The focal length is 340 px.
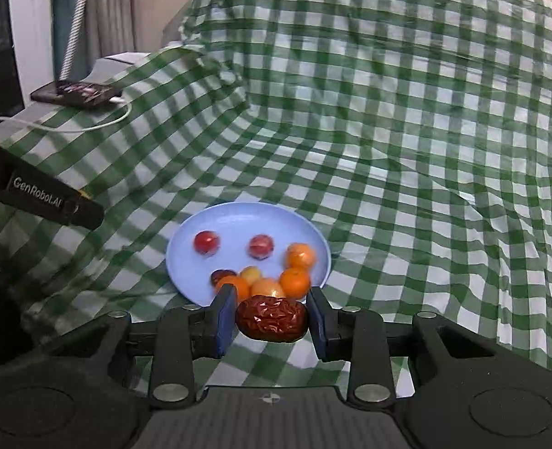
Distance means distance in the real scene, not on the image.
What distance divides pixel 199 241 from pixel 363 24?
0.56 metres

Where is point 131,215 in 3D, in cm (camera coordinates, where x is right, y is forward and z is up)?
(-20.9, 46.6, 1.2)

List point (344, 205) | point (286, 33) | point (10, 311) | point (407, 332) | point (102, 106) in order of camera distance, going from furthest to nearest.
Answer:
point (286, 33) > point (344, 205) > point (102, 106) > point (10, 311) > point (407, 332)

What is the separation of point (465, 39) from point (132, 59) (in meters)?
0.68

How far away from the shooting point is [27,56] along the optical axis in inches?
32.64

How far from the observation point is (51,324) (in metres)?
0.31

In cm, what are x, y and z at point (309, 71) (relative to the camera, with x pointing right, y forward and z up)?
(7.2, 68.3, 32.9)

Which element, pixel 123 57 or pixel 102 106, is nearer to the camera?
pixel 102 106

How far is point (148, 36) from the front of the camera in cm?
101.2

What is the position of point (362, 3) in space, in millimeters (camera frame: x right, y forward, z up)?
(184, 597, 462)

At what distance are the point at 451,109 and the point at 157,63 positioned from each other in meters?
0.60

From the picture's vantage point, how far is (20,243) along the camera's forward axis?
29.7 cm

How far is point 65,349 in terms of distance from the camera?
69 millimetres

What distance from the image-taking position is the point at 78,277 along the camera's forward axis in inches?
14.13

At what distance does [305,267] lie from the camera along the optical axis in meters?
0.40

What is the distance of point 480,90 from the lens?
1.923ft

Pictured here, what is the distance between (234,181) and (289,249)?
0.21m

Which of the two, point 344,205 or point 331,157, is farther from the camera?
point 331,157

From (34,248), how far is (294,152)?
487 millimetres

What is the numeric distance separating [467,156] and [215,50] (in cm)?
60.7

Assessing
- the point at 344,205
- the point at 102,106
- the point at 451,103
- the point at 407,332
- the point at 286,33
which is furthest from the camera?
the point at 286,33

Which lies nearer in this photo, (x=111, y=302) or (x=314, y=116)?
(x=111, y=302)

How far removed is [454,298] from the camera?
0.38 metres
